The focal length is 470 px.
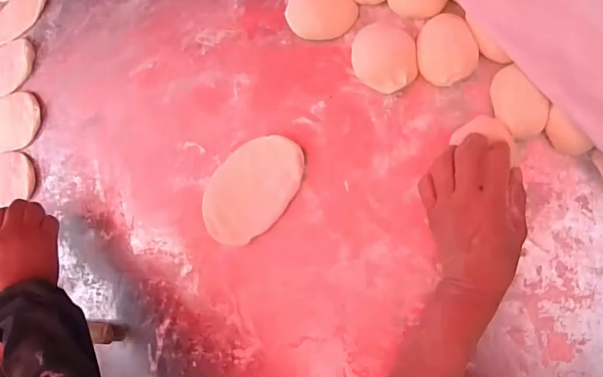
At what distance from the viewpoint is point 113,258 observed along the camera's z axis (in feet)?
1.81

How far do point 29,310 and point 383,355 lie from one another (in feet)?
1.19

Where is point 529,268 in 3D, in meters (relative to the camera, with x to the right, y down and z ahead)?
(0.216, 0.071, 0.409)

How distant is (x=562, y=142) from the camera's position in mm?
390

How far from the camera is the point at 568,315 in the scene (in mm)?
388

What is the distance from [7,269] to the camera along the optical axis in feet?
1.48

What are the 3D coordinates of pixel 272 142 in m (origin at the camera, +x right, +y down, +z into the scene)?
(-0.029, -0.047, 0.475)

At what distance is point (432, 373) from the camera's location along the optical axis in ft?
1.07

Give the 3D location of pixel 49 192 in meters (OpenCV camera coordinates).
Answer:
(-0.350, -0.011, 0.592)

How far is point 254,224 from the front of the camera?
0.48 meters

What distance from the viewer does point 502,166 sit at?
353 mm

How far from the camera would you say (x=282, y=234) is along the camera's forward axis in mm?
480

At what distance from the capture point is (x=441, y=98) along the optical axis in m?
0.44
